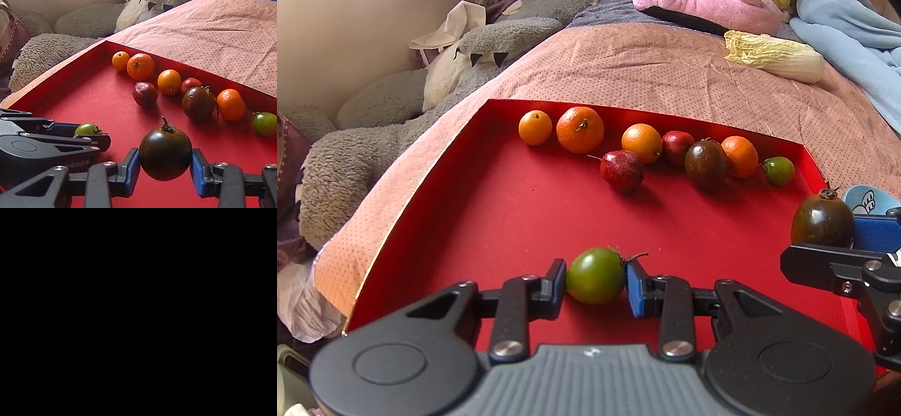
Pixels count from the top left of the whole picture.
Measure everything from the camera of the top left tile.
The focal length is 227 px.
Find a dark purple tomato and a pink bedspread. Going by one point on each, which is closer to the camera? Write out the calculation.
Dark purple tomato: pixel (166, 154), depth: about 12.6 cm
Pink bedspread: pixel (271, 44), depth: about 38.8 cm
Compare the depths: 12.6 < 38.8
Closer to the camera: dark purple tomato
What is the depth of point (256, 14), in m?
0.478
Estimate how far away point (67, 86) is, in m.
0.339
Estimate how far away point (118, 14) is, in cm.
110.7
